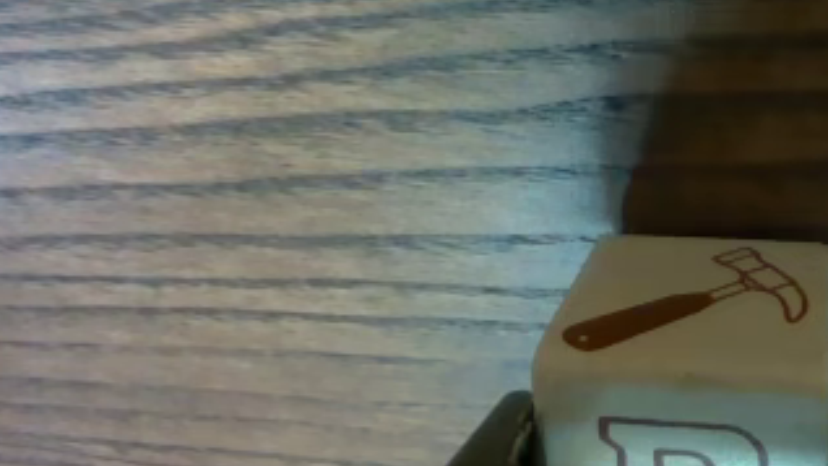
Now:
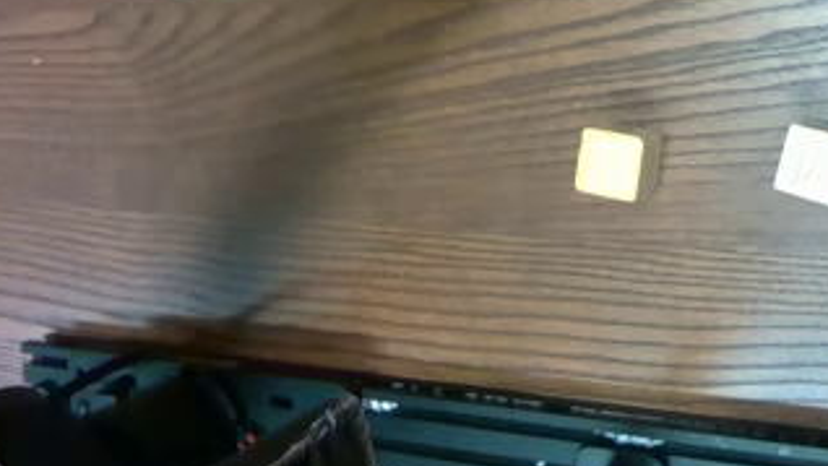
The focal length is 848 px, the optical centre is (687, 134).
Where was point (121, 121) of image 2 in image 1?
out of view
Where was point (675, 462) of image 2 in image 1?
out of view
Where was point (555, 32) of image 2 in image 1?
out of view
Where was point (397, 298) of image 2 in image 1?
out of view
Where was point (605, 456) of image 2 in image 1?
out of view
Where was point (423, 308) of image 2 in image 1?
out of view
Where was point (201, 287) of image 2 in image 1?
out of view
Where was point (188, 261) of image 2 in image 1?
out of view
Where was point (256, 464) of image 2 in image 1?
on the gripper
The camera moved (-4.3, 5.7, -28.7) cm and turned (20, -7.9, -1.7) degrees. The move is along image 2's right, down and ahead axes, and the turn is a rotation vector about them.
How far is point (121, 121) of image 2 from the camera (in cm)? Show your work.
Same point in image 1: out of view, so can't triangulate
Depth ≈ 50.8 cm
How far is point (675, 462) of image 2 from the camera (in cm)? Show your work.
Same point in image 1: out of view, so can't triangulate
Depth ≈ 40.5 cm
